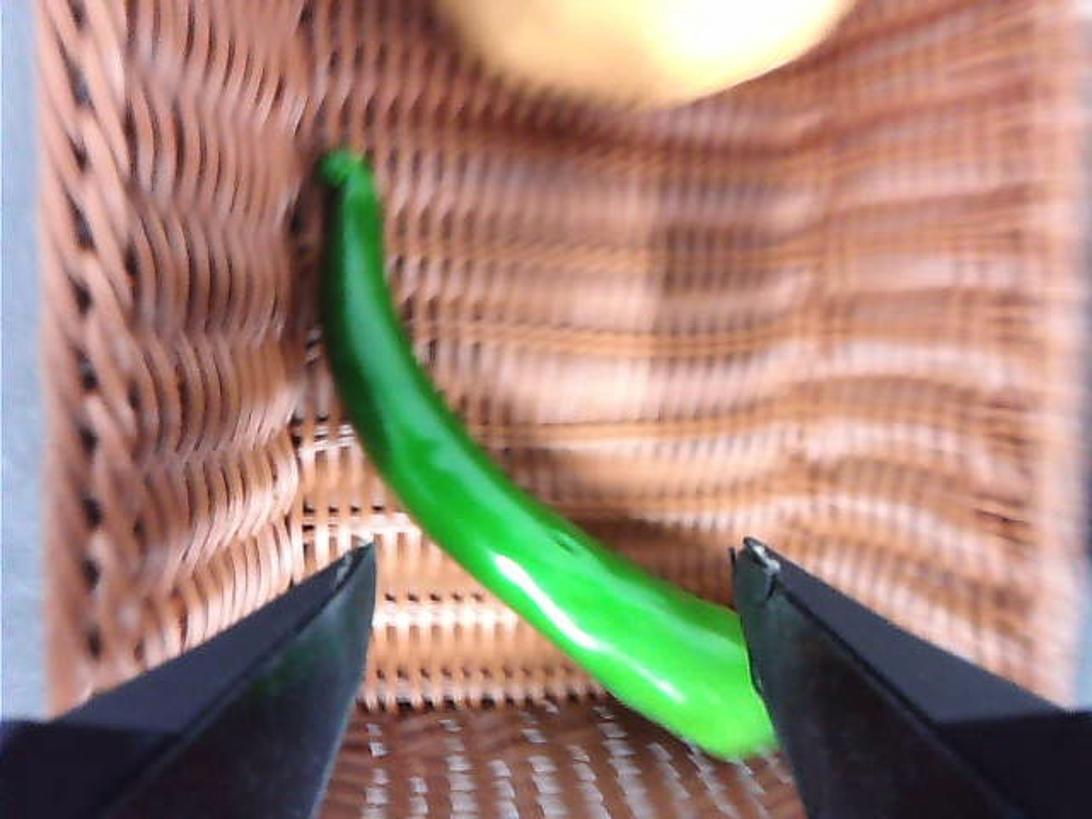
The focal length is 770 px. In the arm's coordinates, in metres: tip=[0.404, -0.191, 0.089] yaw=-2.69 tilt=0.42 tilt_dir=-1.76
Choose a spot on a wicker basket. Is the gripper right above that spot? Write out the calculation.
Wicker basket: at (775, 307)
Where the gripper would land: (512, 527)
Error right in the image ≈ 0.081 m
Error up in the image ≈ 0.053 m
Image right, in the arm's axes = (cos(yaw), sin(yaw)) = (cos(-2.69), sin(-2.69)) = (-0.900, -0.436)
Image up, in the arm's axes = (-sin(yaw), cos(yaw)) = (0.436, -0.900)
Move = error right × image right + error up × image up = 0.081 × (-0.900, -0.436) + 0.053 × (0.436, -0.900) = (-0.050, -0.083) m
Target = tip + move = (0.404, -0.191) + (-0.050, -0.083) = (0.354, -0.274) m
Distance to move = √((-0.050)² + (-0.083)²) = 0.097 m
Lined up (within 0.02 m)? 0.097 ≥ 0.02, so no
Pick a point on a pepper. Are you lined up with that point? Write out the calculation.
Pepper: at (666, 649)
Where the gripper would land: (512, 527)
Error right in the image ≈ 0.034 m
Error up in the image ≈ -0.029 m
Image right, in the arm's axes = (cos(yaw), sin(yaw)) = (cos(-2.69), sin(-2.69)) = (-0.900, -0.436)
Image up, in the arm's axes = (-sin(yaw), cos(yaw)) = (0.436, -0.900)
Move = error right × image right + error up × image up = 0.034 × (-0.900, -0.436) + (-0.029) × (0.436, -0.900) = (-0.043, 0.011) m
Target = tip + move = (0.404, -0.191) + (-0.043, 0.011) = (0.361, -0.180) m
Distance to move = √((-0.043)² + 0.011²) = 0.044 m
Lined up (within 0.02 m)? 0.044 ≥ 0.02, so no
